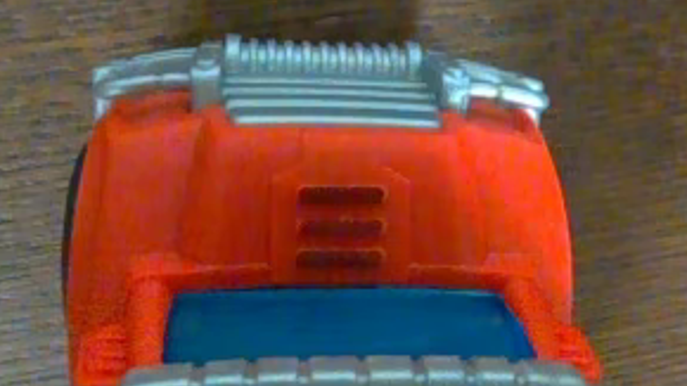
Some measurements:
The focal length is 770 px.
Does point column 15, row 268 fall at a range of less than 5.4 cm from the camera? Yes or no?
no
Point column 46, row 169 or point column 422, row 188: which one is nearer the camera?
point column 422, row 188
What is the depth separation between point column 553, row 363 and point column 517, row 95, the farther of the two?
2.0 cm
